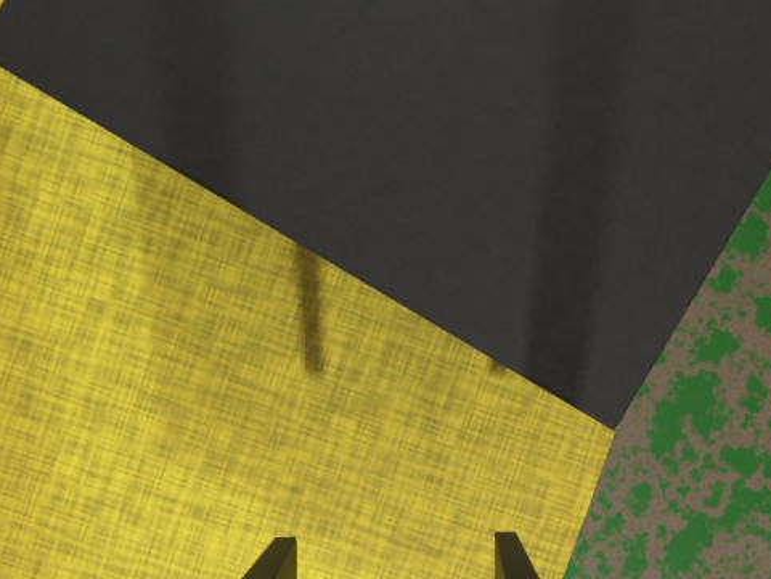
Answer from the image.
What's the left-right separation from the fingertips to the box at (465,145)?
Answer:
0.6 in right
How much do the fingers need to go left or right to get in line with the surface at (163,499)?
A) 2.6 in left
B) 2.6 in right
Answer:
A) 2.6 in left
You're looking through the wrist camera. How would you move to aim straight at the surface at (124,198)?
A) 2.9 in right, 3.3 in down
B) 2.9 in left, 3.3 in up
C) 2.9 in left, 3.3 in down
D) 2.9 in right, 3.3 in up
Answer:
B) 2.9 in left, 3.3 in up
